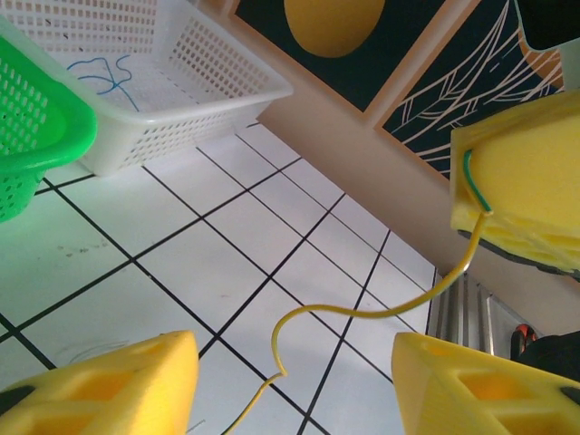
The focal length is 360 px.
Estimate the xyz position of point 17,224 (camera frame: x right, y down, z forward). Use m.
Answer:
(-0.214, 0.004, 0.280)

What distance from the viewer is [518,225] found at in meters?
0.09

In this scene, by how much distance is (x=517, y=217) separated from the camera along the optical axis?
0.08m

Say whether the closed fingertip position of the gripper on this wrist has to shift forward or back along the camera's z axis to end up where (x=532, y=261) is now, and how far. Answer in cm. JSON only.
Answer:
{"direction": "forward", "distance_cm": 2.3}

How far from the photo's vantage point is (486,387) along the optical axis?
7.2 centimetres

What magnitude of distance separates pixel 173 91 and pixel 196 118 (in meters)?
0.21

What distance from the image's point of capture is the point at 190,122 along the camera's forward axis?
37.1 cm

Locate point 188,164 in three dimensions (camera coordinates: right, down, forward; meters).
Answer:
(-0.126, -0.069, 0.451)

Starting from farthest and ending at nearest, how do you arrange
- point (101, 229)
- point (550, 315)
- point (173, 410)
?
point (550, 315) → point (101, 229) → point (173, 410)

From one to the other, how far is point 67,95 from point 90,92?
0.051 feet

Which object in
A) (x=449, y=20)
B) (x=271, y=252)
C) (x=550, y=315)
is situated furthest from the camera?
(x=550, y=315)

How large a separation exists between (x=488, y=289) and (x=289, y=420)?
1.718ft

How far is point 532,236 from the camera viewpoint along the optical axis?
90 mm

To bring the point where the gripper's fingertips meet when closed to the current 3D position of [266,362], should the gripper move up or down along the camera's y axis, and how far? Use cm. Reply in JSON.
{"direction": "down", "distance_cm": 9.1}

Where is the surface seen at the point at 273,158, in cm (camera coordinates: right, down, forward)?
(-2.4, -9.9, 58.1)

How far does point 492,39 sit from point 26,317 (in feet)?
2.12

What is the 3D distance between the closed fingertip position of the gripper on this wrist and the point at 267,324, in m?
0.26

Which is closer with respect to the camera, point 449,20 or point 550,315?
point 449,20

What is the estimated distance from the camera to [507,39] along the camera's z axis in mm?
515

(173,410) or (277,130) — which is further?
(277,130)

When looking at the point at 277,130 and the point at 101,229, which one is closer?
the point at 101,229

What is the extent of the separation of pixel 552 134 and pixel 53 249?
322 millimetres

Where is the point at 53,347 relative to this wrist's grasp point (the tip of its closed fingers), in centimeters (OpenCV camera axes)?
(-15.7, 5.1, 14.1)

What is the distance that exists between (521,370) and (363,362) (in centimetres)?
32.4

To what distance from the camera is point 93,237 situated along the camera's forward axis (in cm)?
30.8

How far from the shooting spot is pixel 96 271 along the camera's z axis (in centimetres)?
28.8

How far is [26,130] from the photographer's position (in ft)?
0.93
